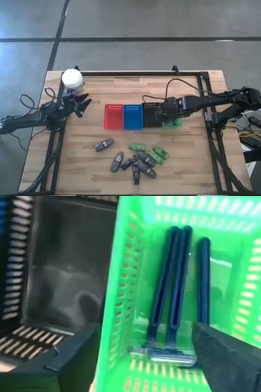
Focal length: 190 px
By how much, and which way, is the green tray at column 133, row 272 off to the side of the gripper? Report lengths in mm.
Left 10 mm
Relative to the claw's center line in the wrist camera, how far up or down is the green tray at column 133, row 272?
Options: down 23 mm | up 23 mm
up 23 mm
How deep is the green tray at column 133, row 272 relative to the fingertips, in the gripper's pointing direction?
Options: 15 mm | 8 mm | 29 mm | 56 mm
56 mm
